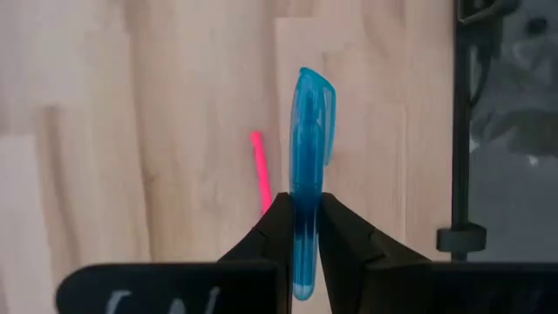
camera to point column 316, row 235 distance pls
Approx. 4.0 inches
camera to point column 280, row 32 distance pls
Approx. 11.2 inches
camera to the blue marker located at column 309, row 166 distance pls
Approx. 4.0 inches
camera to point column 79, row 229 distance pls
Approx. 10.8 inches
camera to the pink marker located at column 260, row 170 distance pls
Approx. 11.4 inches
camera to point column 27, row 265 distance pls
Approx. 10.7 inches
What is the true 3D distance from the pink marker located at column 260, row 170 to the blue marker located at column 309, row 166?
Approx. 7.5 inches
